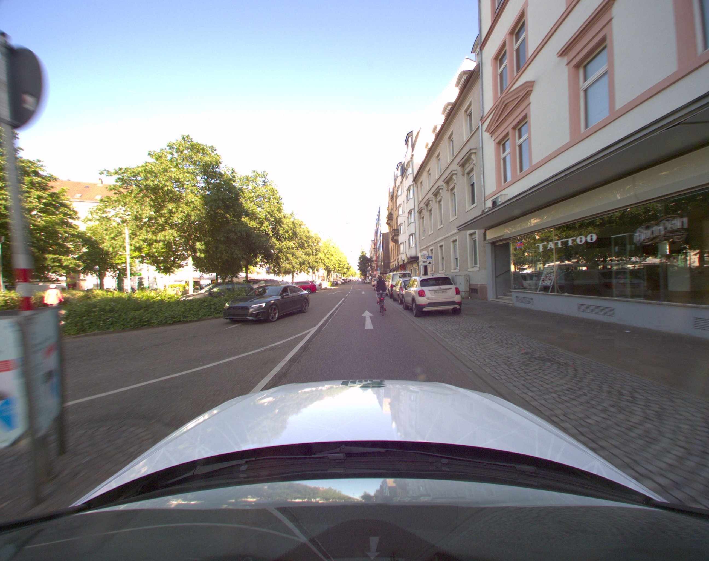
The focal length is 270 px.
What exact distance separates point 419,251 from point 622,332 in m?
23.6

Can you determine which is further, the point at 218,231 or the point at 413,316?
the point at 218,231

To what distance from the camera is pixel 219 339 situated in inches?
272

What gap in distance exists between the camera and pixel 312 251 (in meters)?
39.3

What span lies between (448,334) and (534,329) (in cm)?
216

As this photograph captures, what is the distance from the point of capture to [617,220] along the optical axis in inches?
497

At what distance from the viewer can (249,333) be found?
772cm

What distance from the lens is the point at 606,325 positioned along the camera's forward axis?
21.0 feet

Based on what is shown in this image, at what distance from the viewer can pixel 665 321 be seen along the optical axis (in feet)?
18.4

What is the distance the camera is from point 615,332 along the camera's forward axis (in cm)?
577

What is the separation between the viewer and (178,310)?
33.2 feet

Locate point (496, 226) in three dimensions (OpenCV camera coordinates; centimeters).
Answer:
(621, -232, 1199)

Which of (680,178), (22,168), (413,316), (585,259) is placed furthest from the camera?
(585,259)

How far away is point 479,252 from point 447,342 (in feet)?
32.3

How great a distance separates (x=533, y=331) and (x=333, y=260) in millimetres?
60750

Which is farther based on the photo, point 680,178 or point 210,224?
point 210,224

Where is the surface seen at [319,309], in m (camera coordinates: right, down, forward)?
(-2.05, 1.54, 13.46)

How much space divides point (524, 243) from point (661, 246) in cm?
630

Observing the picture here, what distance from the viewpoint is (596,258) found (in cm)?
1297

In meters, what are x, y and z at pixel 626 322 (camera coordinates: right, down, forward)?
(6.50, 1.04, 6.45)

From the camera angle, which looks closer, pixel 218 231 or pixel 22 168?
pixel 22 168

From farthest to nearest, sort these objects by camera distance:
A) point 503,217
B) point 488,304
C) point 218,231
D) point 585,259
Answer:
point 218,231
point 585,259
point 488,304
point 503,217

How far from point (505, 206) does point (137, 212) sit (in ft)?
52.0
